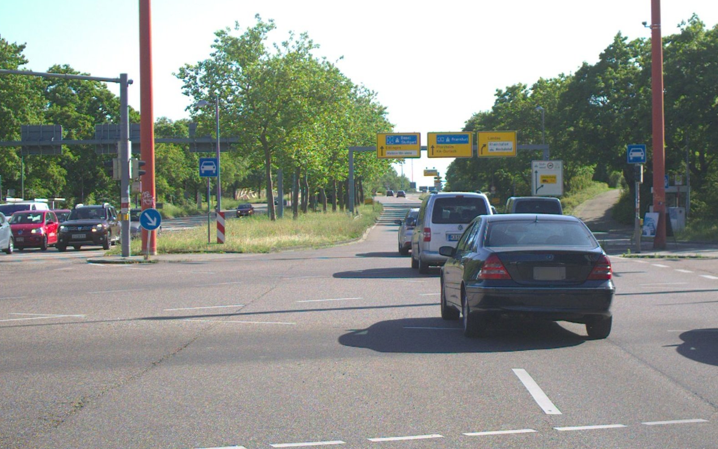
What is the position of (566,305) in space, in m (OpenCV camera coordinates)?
(2.21, 0.85, 16.51)

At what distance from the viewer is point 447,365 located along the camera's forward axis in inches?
590

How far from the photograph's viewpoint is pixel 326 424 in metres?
11.1

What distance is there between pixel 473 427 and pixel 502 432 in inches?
11.5

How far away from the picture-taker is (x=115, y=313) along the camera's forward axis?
21575 millimetres

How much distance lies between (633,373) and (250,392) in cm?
374

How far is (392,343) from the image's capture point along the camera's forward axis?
56.3 ft

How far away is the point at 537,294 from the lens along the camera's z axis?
16.5 metres

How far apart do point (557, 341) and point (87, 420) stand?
751cm

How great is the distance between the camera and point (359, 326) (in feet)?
63.6

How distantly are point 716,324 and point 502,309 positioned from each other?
4315mm

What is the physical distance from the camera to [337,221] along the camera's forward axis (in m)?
66.4

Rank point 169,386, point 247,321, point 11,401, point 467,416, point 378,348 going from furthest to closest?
point 247,321, point 378,348, point 169,386, point 11,401, point 467,416

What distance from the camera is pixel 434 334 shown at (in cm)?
1844

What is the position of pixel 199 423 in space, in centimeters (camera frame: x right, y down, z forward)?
(-114, 142, 1114)

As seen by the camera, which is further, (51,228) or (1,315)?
(51,228)

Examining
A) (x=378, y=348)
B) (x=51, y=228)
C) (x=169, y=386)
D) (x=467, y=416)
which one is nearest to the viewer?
(x=467, y=416)

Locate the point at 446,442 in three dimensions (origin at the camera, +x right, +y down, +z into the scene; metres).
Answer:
(0.57, 1.42, 10.20)

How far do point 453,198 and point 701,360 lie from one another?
18.6 m

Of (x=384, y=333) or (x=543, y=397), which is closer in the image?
(x=543, y=397)

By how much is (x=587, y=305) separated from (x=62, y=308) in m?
9.01

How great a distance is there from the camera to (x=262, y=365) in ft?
48.6
